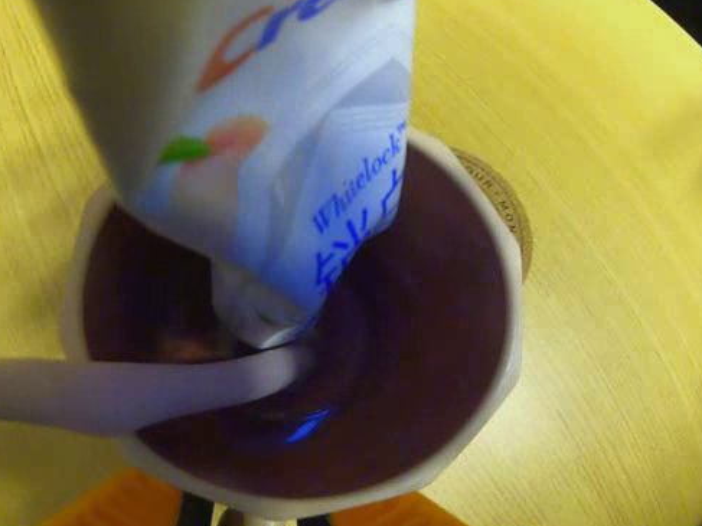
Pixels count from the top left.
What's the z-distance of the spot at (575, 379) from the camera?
197 mm, roughly.
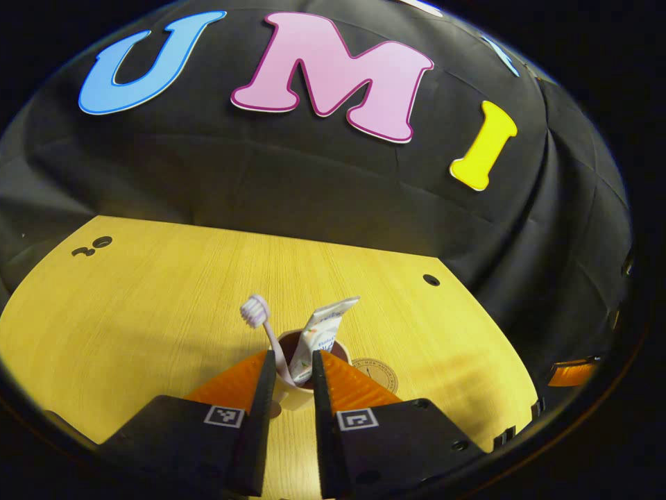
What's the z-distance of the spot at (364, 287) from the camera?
452 mm, roughly.
